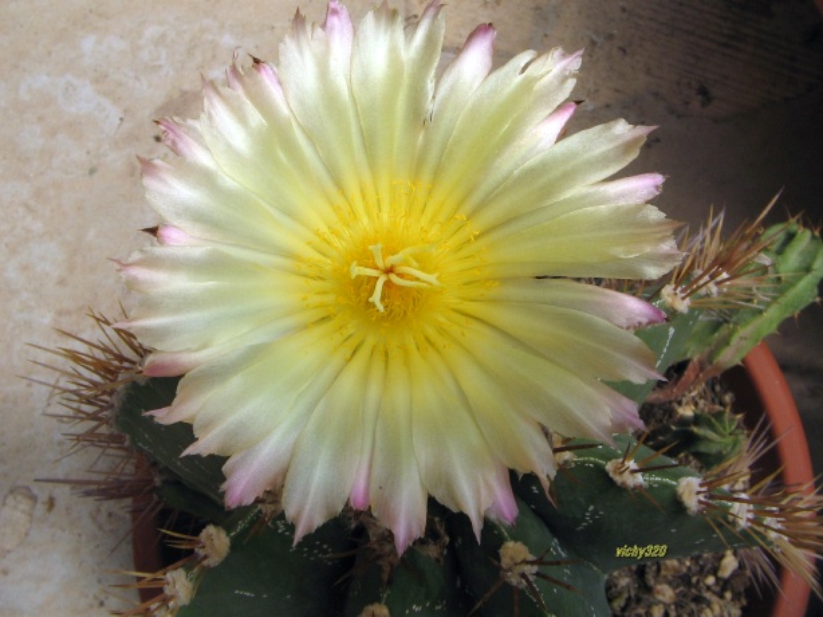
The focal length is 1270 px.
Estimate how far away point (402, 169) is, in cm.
20.6
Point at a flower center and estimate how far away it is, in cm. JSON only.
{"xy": [394, 271], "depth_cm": 20.7}
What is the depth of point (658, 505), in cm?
19.9
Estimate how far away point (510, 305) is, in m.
0.197
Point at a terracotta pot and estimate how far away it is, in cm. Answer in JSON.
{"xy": [749, 397], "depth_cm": 28.4}
